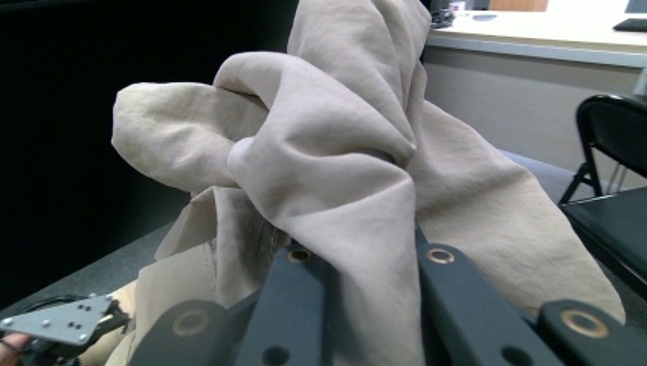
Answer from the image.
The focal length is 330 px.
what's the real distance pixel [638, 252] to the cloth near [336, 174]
1012 millimetres
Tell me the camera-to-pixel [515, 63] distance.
The camera is 1348 millimetres from pixel [515, 63].
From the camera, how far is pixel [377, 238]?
It's about 74 millimetres away.
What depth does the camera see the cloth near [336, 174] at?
About 80 millimetres.
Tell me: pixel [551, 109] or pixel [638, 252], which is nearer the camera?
The nearer one is pixel [638, 252].
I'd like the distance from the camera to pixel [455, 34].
1492 millimetres from the camera.
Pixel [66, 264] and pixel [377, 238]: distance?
I'd say 1410 millimetres.
